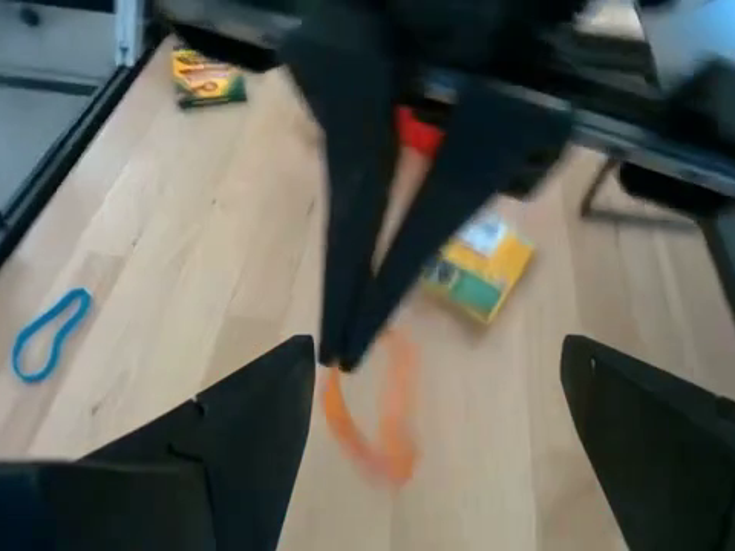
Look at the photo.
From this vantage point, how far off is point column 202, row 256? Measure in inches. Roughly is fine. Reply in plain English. It's roughly 17 inches from the lens.
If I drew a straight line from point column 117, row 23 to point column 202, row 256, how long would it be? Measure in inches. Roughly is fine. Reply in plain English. Around 14 inches, point to point.
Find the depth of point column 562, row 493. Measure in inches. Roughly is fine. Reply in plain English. Depth: 13 inches.
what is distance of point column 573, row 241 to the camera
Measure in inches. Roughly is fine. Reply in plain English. Approximately 18 inches.
